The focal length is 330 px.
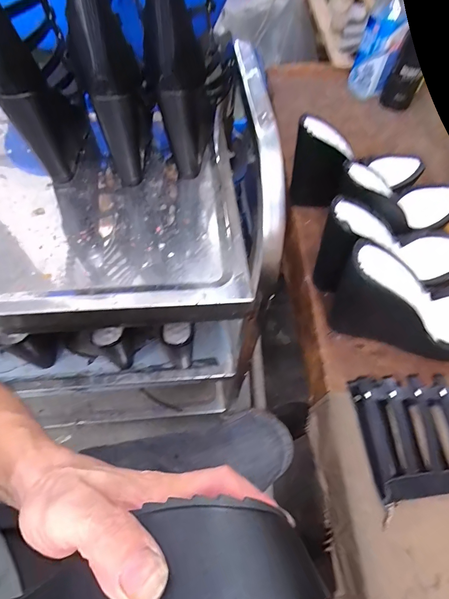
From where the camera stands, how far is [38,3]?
37.9 centimetres

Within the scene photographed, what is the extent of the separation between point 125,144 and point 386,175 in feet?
1.358

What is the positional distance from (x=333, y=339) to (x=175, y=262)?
23.6cm

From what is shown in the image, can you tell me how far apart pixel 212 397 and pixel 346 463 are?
0.572m

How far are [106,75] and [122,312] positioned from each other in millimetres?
279

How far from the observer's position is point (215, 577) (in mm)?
136

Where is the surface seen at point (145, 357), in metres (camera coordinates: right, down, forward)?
(-0.158, 0.117, 0.668)

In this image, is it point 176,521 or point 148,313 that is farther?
point 148,313

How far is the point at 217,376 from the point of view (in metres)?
0.656

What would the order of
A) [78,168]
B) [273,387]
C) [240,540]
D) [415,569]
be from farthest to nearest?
1. [273,387]
2. [78,168]
3. [415,569]
4. [240,540]

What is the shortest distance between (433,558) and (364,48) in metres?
0.874

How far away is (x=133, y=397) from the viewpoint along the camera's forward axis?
89.9 centimetres

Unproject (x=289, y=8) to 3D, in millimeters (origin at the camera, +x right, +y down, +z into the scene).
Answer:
(240, -1073, 1232)

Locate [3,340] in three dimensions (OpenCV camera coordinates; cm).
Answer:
(-34.8, 6.4, 52.6)

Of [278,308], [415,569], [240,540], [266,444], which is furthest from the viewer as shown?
[278,308]

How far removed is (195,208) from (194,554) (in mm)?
441

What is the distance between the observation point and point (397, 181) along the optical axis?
54.3cm

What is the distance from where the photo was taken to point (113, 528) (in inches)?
5.51

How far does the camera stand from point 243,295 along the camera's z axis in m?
0.422

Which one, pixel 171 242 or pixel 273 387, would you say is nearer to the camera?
pixel 171 242

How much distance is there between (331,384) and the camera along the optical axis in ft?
1.351

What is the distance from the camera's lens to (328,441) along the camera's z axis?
393mm
